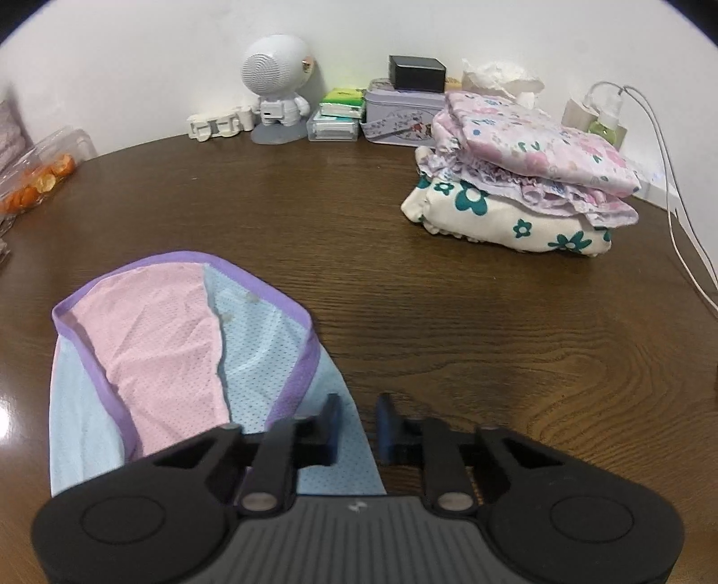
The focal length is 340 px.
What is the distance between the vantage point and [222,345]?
18.7 cm

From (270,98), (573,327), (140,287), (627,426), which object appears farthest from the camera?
(270,98)

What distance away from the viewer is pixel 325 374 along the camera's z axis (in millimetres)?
177

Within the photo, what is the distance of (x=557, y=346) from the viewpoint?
18.8 cm

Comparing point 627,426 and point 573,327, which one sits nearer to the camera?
point 627,426

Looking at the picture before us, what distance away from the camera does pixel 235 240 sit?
24.6cm

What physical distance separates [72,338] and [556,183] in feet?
1.212

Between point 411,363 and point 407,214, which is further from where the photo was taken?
point 407,214

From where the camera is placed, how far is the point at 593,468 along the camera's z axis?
6.0cm

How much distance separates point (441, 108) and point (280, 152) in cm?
17.7

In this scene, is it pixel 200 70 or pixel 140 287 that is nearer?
pixel 140 287

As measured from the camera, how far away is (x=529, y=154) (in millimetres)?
159

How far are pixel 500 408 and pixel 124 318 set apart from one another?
25.5cm

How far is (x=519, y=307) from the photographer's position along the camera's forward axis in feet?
0.673

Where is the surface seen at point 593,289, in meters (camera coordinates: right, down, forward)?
(0.182, -0.030, 0.214)

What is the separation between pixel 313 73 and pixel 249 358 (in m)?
0.351

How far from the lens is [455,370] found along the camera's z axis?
0.183 metres

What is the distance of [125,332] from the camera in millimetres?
194

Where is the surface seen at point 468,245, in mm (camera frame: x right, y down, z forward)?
(81, -61, 236)

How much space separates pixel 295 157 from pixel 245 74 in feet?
0.391

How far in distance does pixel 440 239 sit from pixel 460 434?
176mm

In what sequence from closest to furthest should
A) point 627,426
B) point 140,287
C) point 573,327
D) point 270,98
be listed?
1. point 627,426
2. point 573,327
3. point 140,287
4. point 270,98

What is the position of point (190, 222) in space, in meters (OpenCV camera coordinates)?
(-0.152, -0.094, 0.263)
